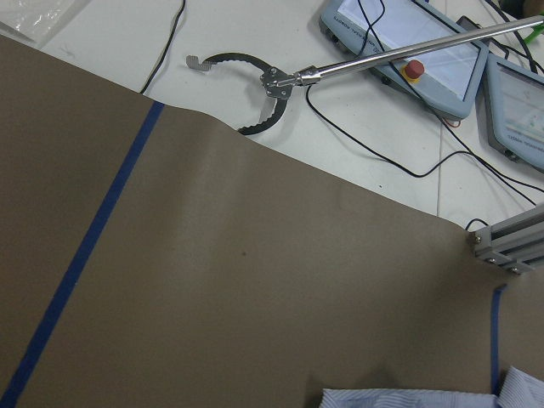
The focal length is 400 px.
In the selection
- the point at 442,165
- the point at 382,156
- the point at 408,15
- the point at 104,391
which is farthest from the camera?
the point at 408,15

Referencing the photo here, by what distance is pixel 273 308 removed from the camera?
33.5 cm

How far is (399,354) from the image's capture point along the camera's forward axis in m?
0.360

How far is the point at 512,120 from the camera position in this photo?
69.8 centimetres

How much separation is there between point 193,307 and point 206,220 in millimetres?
75

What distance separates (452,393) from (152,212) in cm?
31.6

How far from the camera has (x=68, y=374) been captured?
0.879 feet

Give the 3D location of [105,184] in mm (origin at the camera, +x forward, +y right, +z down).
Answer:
(327, -138, -18)

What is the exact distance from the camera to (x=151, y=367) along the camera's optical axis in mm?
287

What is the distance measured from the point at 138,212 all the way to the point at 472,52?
69.2 cm

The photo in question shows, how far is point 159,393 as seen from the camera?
0.927 feet

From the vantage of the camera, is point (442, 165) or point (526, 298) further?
point (442, 165)

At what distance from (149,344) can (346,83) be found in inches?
19.55

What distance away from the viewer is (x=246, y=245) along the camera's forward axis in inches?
13.75

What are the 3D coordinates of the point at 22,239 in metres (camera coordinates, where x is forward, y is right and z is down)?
(0.290, -0.184, 0.024)

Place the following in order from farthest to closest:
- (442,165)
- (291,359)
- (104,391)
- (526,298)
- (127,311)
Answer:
1. (442,165)
2. (526,298)
3. (291,359)
4. (127,311)
5. (104,391)

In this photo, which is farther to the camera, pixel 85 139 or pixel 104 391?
pixel 85 139

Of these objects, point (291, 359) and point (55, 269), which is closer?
point (55, 269)

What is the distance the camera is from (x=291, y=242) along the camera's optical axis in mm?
366

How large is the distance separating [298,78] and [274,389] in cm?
40.0

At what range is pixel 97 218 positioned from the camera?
31.5 centimetres

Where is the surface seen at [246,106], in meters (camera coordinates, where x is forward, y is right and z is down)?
(0.545, -0.035, -0.137)

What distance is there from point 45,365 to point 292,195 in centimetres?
24.2
